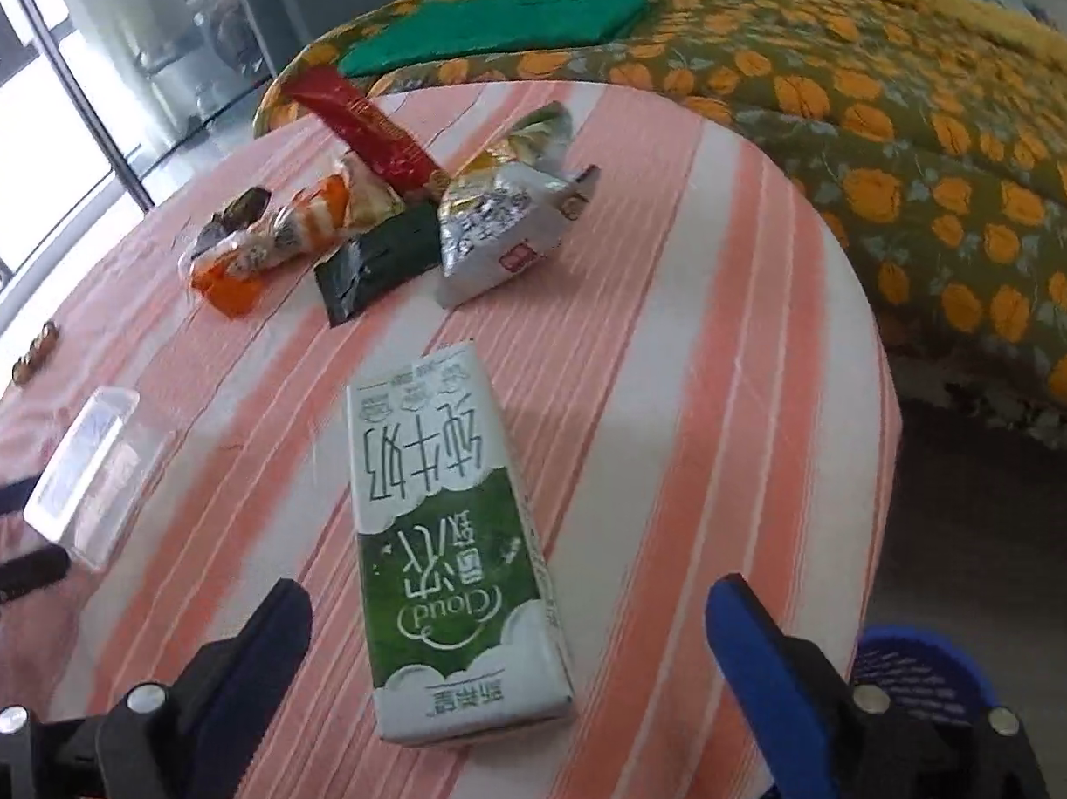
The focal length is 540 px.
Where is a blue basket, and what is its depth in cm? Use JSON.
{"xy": [933, 691], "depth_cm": 30.7}
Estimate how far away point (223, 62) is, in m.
1.811
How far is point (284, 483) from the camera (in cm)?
21.2
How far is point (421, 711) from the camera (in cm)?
11.1
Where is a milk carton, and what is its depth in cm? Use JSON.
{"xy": [463, 635], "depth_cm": 11.9}
